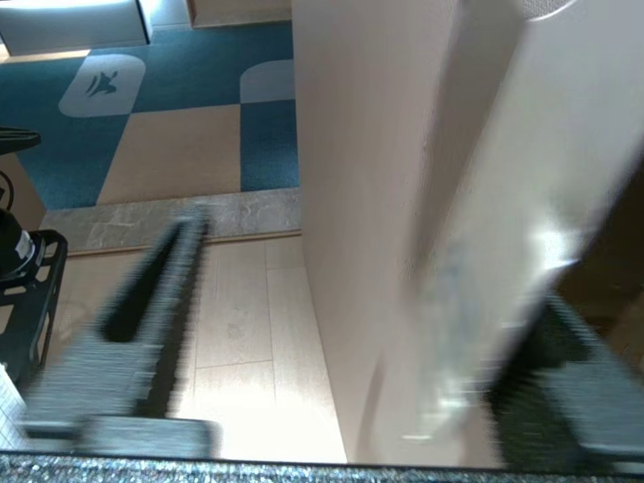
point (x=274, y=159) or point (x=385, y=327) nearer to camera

Point (x=385, y=327) is closest.

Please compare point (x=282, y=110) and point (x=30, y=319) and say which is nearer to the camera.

That would be point (x=30, y=319).

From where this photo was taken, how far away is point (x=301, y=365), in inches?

Depth: 42.9in.

